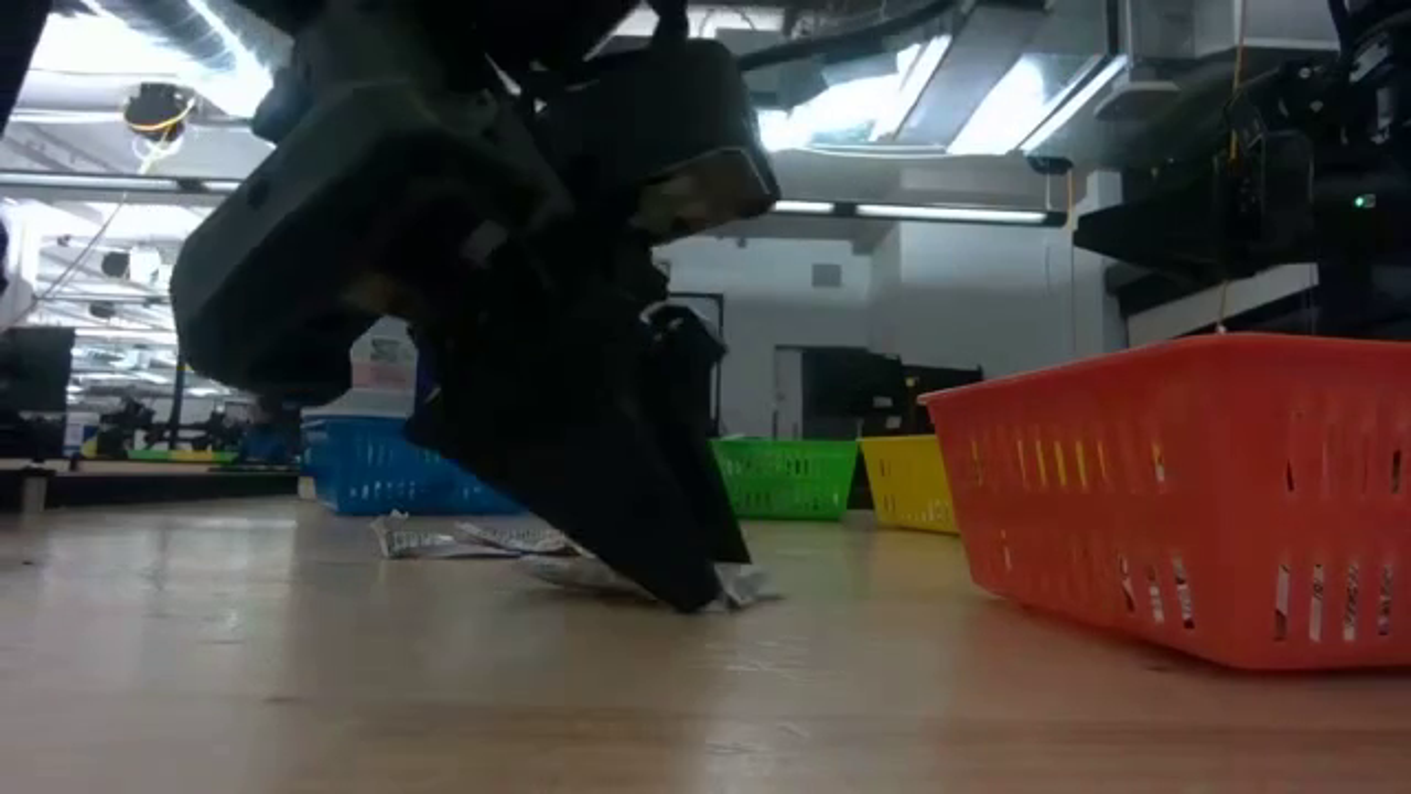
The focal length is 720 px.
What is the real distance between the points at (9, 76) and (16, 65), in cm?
0.7
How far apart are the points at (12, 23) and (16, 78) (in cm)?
2.6
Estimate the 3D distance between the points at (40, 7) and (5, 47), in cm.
2.7
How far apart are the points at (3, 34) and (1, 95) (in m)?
0.030
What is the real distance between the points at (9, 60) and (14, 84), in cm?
1.2
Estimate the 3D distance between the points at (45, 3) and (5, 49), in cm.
3.1
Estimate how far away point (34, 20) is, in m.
0.367
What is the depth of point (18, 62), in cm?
36.9
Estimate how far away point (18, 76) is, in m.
0.371
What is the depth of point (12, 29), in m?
0.362
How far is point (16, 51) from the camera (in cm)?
36.6
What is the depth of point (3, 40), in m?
0.361
